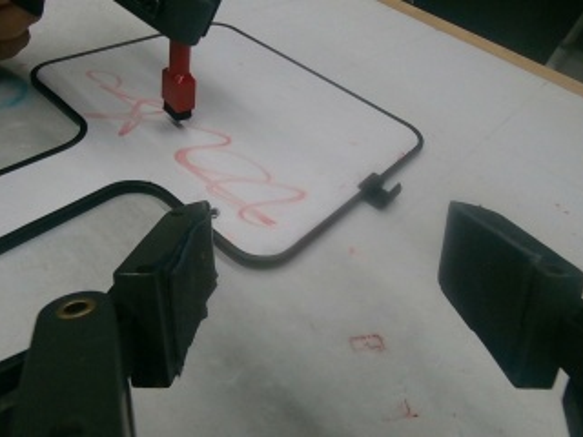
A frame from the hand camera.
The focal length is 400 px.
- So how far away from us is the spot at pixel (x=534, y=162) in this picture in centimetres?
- The estimated depth of the spot at pixel (x=534, y=162) from the camera is 26.6 centimeters.
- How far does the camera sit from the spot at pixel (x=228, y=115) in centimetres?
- Looking through the camera, the spot at pixel (x=228, y=115) is about 23.8 centimeters away.
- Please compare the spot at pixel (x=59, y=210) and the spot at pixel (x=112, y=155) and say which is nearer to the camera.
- Of the spot at pixel (x=59, y=210) and the spot at pixel (x=112, y=155), the one in front from the camera's view is the spot at pixel (x=59, y=210).
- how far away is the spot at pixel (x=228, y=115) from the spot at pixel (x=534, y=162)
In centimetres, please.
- The spot at pixel (x=228, y=115) lies at a distance from the spot at pixel (x=534, y=162) of about 20.7 centimeters.
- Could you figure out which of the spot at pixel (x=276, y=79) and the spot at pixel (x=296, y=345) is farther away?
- Depth comparison of the spot at pixel (x=276, y=79) and the spot at pixel (x=296, y=345): the farther is the spot at pixel (x=276, y=79).
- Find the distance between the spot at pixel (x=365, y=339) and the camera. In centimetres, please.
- The depth of the spot at pixel (x=365, y=339) is 15.6 centimeters.
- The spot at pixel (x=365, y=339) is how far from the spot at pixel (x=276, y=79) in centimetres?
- distance from the spot at pixel (x=276, y=79) to the spot at pixel (x=365, y=339) is roughly 19.4 centimeters
